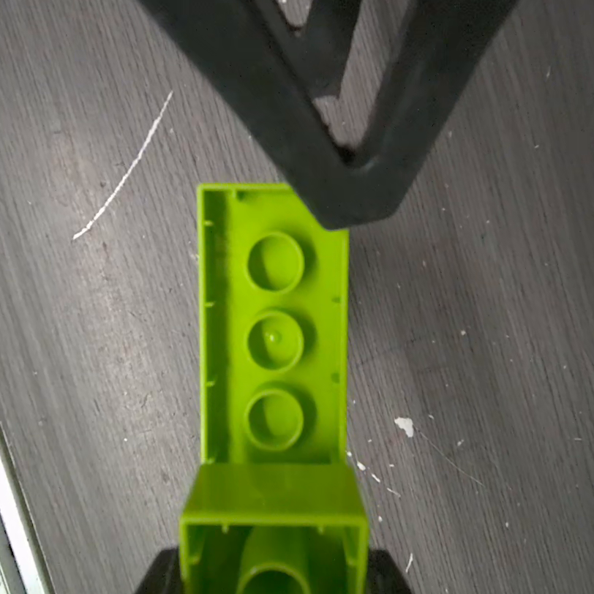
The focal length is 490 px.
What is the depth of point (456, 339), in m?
0.231
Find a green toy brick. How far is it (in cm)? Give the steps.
Pixel: (272, 260)
Opposite edges: (201, 323), (346, 323)
Size in the image = 346 − 201 = 145 px
Real size ≈ 3.0 cm
Distance from the camera = focal length × real size / size in the image = 490 × 3.0 / 145 = 10.1 cm
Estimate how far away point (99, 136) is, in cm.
22.9
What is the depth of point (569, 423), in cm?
23.2
